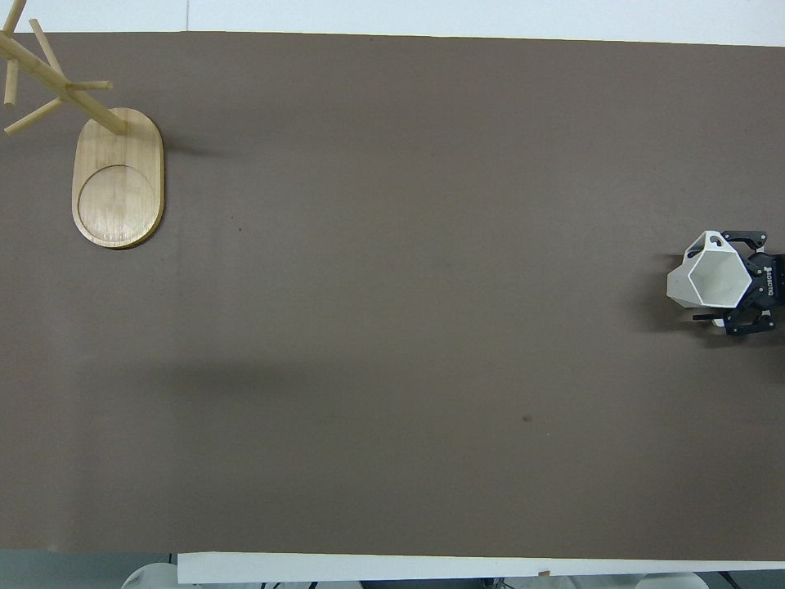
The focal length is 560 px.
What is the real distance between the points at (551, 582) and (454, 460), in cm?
85.6
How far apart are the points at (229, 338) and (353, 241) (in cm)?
23.9
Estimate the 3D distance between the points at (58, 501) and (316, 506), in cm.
37.2
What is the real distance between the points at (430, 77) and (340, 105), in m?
0.149
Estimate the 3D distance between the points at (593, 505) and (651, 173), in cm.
51.7
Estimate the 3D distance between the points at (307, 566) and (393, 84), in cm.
74.4
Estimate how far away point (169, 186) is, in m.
0.857
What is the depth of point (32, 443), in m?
0.822
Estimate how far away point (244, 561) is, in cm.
81.9
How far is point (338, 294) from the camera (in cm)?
85.3
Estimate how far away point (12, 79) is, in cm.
62.8
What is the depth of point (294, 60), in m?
0.881
